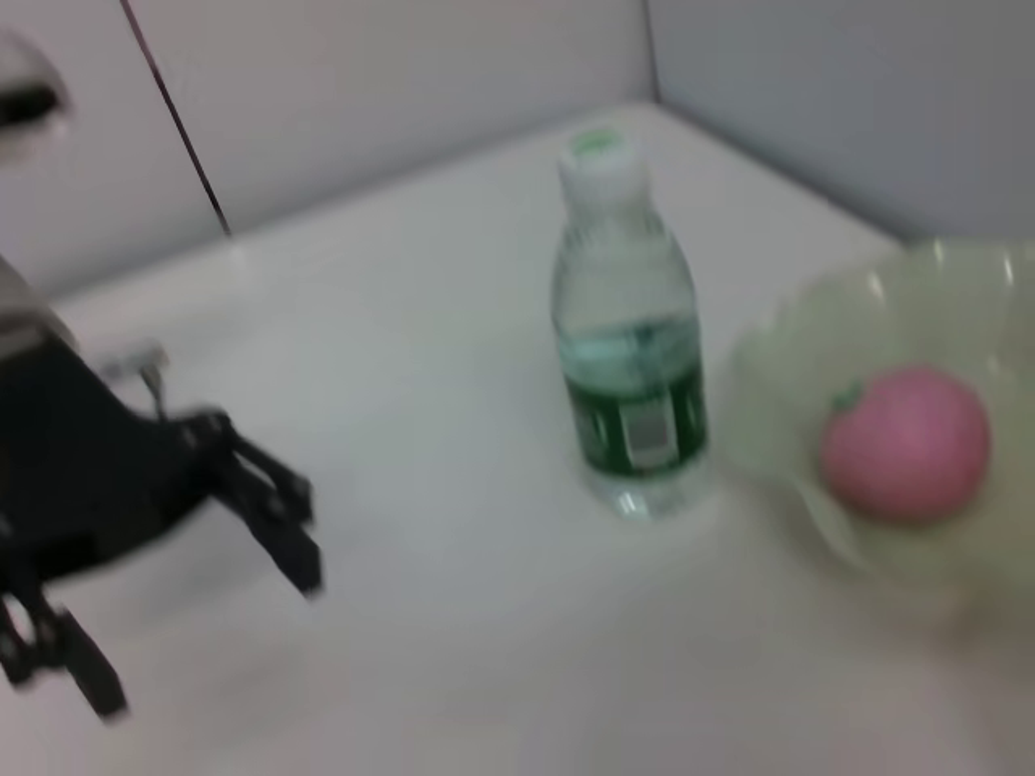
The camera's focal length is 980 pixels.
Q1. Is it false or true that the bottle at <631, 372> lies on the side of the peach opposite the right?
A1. true

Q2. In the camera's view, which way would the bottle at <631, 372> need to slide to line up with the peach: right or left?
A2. right

